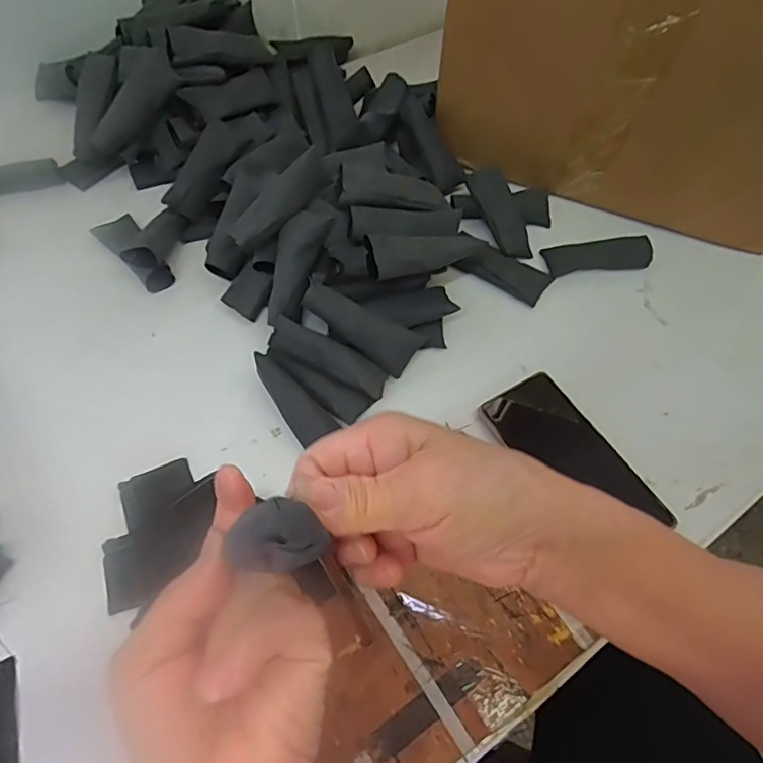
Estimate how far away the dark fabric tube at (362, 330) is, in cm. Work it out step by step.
Edges: (307, 287), (410, 360)
Actual size ≈ 10.7 cm
Apparent size = √((410 − 307)² + (360 − 287)²) = 126 px
Focal length ≈ 570 px
Depth = focal length × actual size ÷ apparent size = 570 × 10.7 ÷ 126 = 48.4 cm
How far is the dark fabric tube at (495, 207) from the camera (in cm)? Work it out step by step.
Edges: (479, 169), (524, 258)
Actual size ≈ 10.3 cm
Apparent size = √((524 − 479)² + (258 − 169)²) = 100 px
Depth = focal length × actual size ÷ apparent size = 570 × 10.3 ÷ 100 = 58.7 cm
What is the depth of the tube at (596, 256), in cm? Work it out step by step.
Edges: (544, 261), (652, 250)
Actual size ≈ 11.1 cm
Apparent size = √((652 − 544)² + (261 − 250)²) = 109 px
Depth = focal length × actual size ÷ apparent size = 570 × 11.1 ÷ 109 = 58.0 cm
